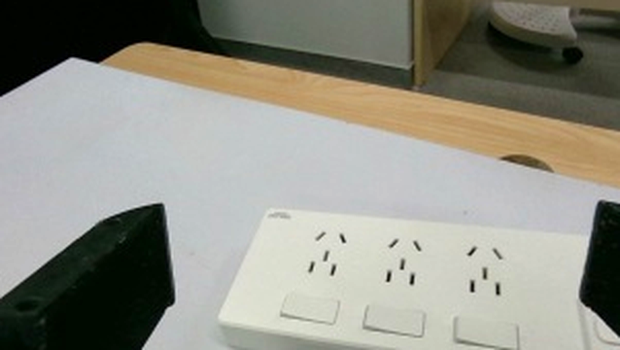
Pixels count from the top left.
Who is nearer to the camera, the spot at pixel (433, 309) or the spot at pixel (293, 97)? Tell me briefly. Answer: I'd say the spot at pixel (433, 309).
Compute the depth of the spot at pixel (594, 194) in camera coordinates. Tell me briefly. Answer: Its depth is about 11.5 inches.
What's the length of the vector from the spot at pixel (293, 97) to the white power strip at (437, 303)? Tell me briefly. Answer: Just about 12.3 inches.
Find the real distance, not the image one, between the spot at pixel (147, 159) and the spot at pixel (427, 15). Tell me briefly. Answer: Close to 50.3 inches.
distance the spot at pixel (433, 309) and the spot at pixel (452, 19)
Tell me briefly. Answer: ~65.8 inches
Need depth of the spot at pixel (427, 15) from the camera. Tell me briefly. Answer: The spot at pixel (427, 15) sits about 57.1 inches away.
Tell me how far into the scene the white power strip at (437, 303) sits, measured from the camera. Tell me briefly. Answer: About 8.7 inches from the camera.
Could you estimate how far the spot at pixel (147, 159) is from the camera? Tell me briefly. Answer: 15.8 inches.
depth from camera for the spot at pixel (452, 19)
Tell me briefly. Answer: Depth: 66.2 inches.
